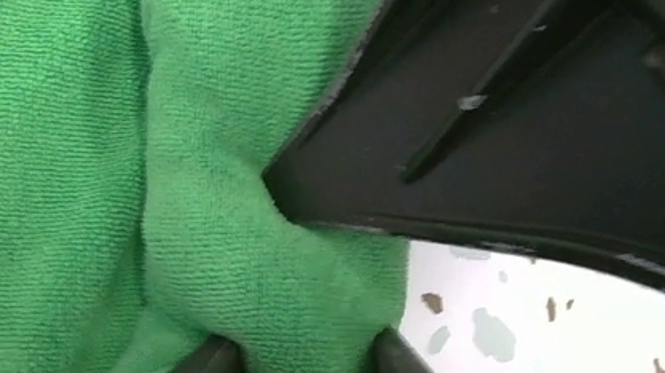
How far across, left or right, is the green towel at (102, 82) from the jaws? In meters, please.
0.047 meters to the left

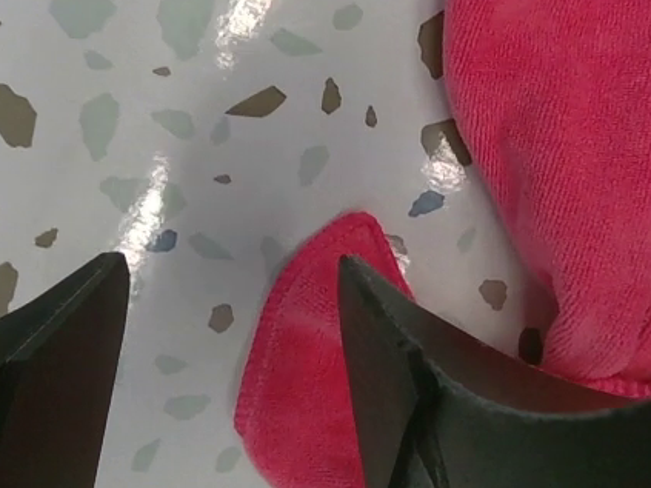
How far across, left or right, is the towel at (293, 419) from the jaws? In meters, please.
0.017 meters to the right

